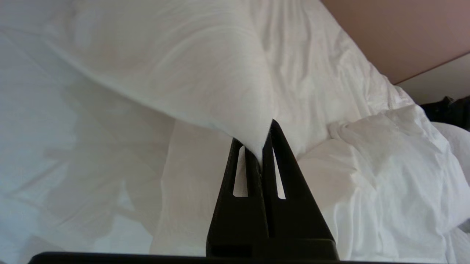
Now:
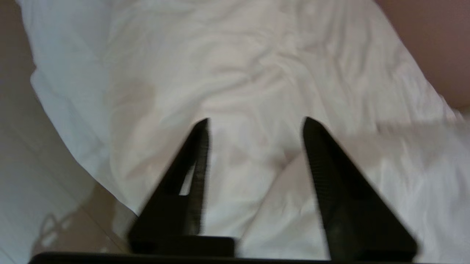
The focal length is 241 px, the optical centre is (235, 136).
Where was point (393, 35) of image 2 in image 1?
[332, 23]
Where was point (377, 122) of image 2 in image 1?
[327, 125]
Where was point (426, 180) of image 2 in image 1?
[377, 188]
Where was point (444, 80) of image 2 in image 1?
[385, 56]
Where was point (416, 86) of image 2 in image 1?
[360, 72]
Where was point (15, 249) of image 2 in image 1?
out of view
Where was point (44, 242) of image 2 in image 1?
out of view
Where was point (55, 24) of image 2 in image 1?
out of view
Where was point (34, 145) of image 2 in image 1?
out of view
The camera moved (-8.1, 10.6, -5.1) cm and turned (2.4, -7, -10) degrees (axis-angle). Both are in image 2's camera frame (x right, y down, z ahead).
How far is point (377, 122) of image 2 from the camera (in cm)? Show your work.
In image 1: (327, 125)
Lens distortion: small
Corrected for the turn = (327, 125) rotated by (-2.4, 7, 10) degrees = (362, 154)
Disparity in y = 154 − 122 = 32 px
Pixels from centre = 154 − 136 = 18 px
Depth = (focal length × move down − pixels from centre × move ahead) / disparity = (241 × 10.6 − 18 × (-5.1)) / 32 = (2554.6 − (-91.8)) / 32 = 2646.4 / 32 = 82.7 cm
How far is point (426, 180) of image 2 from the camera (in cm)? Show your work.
In image 1: (377, 188)
Lens distortion: small
Corrected for the turn = (377, 188) rotated by (-2.4, 7, 10) degrees = (408, 233)
Disparity in y = 233 − 180 = 53 px
Pixels from centre = 233 − 136 = 97 px
Depth = (focal length × move down − pixels from centre × move ahead) / disparity = (241 × 10.6 − 97 × (-5.1)) / 53 = (2554.6 − (-494.7)) / 53 = 3049.3 / 53 = 57.5 cm
